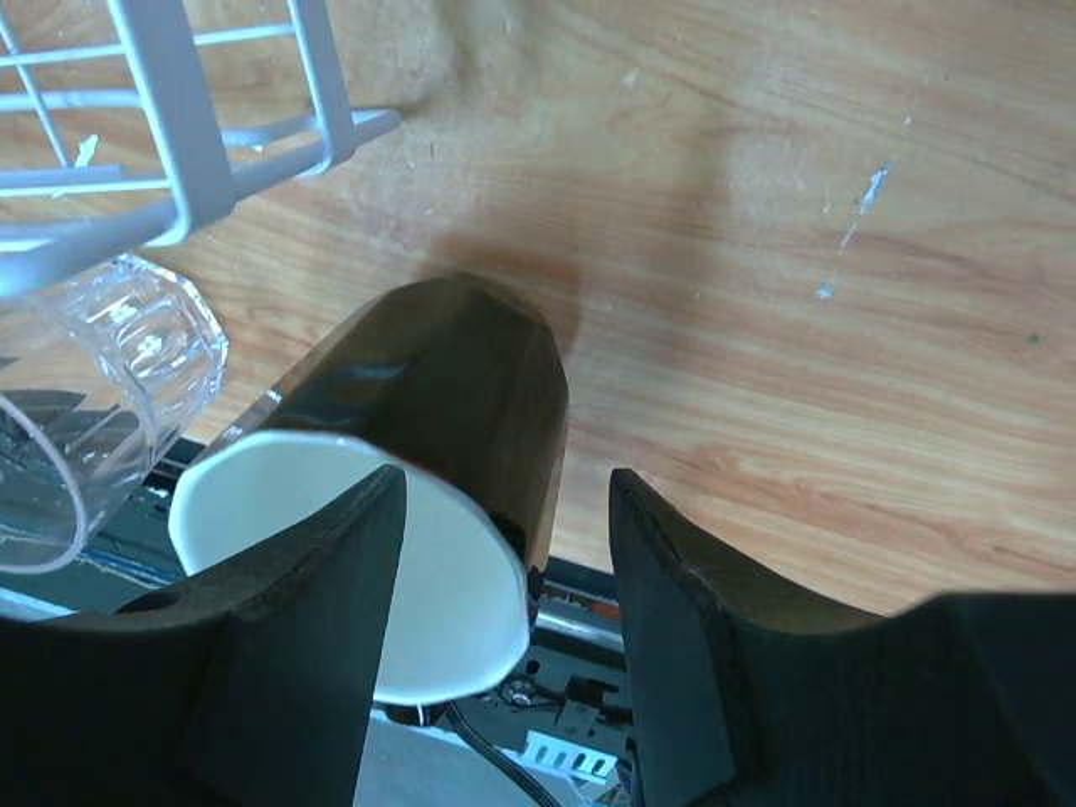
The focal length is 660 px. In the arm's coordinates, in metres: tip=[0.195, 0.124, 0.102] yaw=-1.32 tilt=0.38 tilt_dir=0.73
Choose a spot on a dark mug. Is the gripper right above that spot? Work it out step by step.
Dark mug: pixel (439, 382)
Spot straight below the gripper: (504, 485)
Error right in the picture ≈ -0.016 m
Error up in the picture ≈ 0.021 m
Picture right, in the arm's axes = (cos(yaw), sin(yaw)) = (cos(-1.32), sin(-1.32)) = (0.248, -0.969)
Picture up, in the arm's axes = (-sin(yaw), cos(yaw)) = (0.969, 0.248)
Move = error right × picture right + error up × picture up = -0.016 × (0.248, -0.969) + 0.021 × (0.969, 0.248) = (0.016, 0.021) m
Goal = tip + move = (0.195, 0.124) + (0.016, 0.021) = (0.211, 0.145) m
Distance to move = √(0.016² + 0.021²) = 0.026 m
Lined up (within 0.02 m)? 0.026 ≥ 0.02, so no
